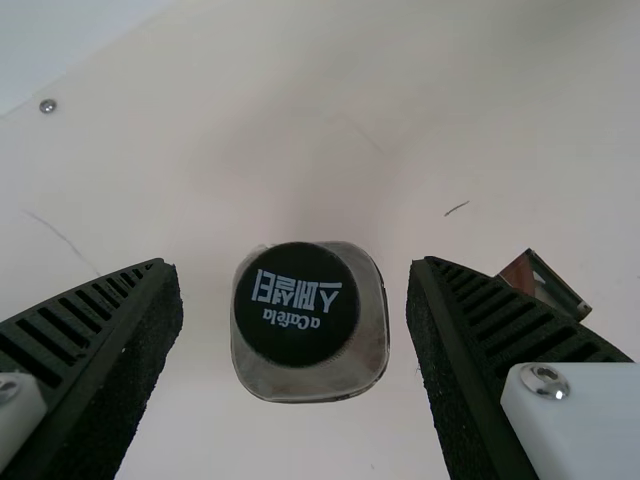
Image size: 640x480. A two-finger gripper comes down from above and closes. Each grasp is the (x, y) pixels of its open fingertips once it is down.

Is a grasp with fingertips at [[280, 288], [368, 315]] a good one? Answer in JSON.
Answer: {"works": false, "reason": "too_narrow"}

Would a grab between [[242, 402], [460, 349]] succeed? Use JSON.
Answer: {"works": false, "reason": "slips"}

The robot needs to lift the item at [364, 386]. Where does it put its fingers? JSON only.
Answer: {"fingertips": [[202, 321], [418, 327]]}

